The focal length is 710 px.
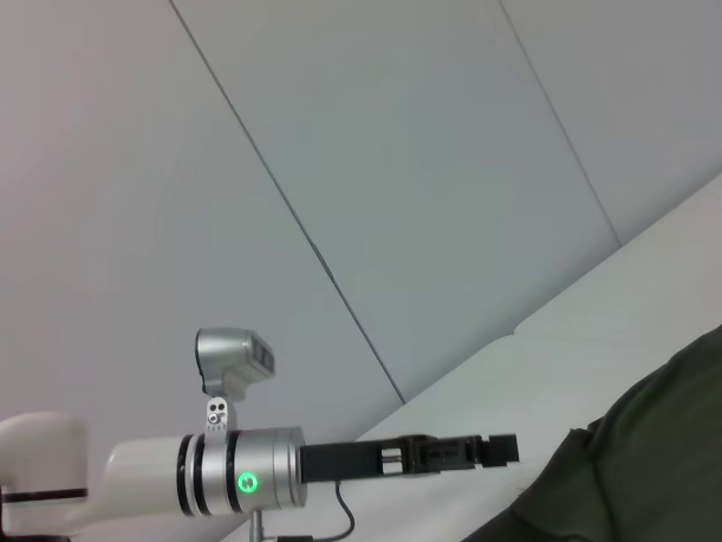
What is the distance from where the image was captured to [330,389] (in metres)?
0.866

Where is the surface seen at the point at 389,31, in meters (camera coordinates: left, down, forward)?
(-0.035, -0.291, 0.877)

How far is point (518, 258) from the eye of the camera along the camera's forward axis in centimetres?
95.8

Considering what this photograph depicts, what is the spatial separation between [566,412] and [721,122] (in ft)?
2.148

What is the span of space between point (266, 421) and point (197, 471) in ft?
1.277

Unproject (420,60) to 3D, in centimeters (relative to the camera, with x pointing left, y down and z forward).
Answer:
(-7.4, -26.1, 89.5)

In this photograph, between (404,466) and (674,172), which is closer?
(404,466)

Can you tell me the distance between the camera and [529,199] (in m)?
0.961

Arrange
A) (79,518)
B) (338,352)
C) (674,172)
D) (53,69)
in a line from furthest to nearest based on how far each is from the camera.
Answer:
1. (674,172)
2. (338,352)
3. (53,69)
4. (79,518)

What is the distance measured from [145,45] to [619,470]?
0.619 meters

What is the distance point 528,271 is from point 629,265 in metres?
0.127

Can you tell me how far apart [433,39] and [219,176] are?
0.323 m

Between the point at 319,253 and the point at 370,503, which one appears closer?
the point at 370,503

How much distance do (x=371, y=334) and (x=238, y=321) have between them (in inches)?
6.59

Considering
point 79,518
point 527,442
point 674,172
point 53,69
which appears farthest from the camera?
point 674,172

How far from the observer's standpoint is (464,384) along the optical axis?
83.2cm

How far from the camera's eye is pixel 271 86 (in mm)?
825

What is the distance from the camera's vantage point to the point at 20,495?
0.444 metres

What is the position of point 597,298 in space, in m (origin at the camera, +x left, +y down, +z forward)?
(-0.281, 0.033, 0.853)

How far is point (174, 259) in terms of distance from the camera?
793 mm

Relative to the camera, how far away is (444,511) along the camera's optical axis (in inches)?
23.26

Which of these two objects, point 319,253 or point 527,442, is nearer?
point 527,442

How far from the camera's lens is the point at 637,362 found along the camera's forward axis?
0.649 meters
